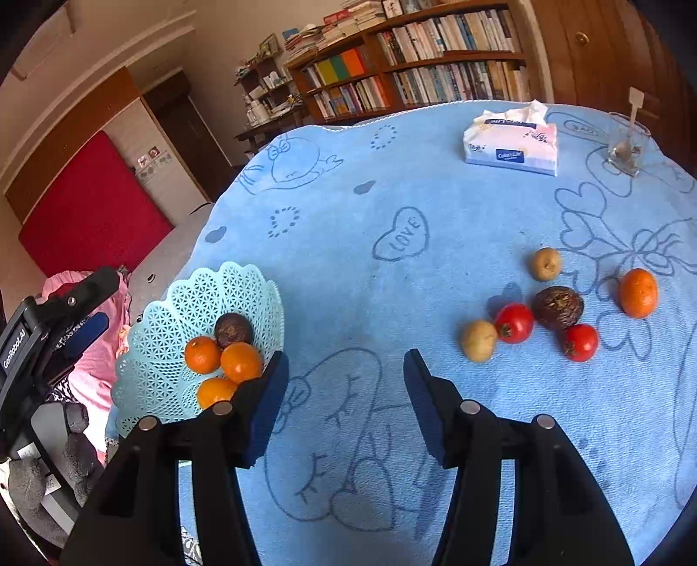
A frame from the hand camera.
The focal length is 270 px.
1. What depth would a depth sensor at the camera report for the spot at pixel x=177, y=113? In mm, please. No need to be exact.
3664 millimeters
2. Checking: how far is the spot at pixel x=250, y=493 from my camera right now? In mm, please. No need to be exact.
152 millimeters
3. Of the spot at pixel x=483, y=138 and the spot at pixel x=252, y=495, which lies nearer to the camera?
The spot at pixel x=252, y=495
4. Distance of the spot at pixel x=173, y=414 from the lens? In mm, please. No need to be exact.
211 millimeters
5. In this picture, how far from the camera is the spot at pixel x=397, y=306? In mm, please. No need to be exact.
221 millimeters
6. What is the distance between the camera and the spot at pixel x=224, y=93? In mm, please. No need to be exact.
2825 millimeters
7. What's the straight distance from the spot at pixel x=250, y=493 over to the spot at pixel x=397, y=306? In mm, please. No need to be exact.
198 millimeters
